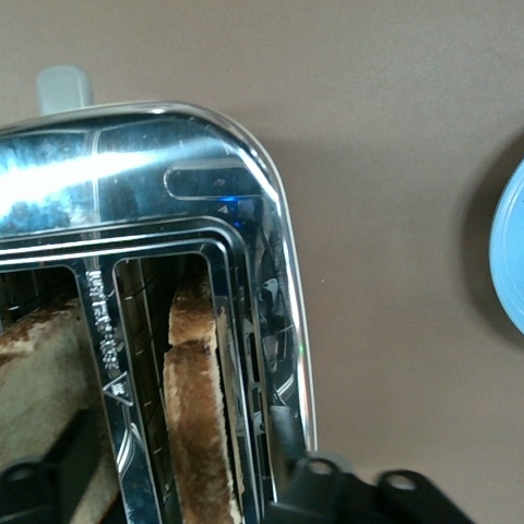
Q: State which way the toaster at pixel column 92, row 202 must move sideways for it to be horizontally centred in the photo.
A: Right.
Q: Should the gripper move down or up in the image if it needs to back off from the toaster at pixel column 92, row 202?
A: Down.
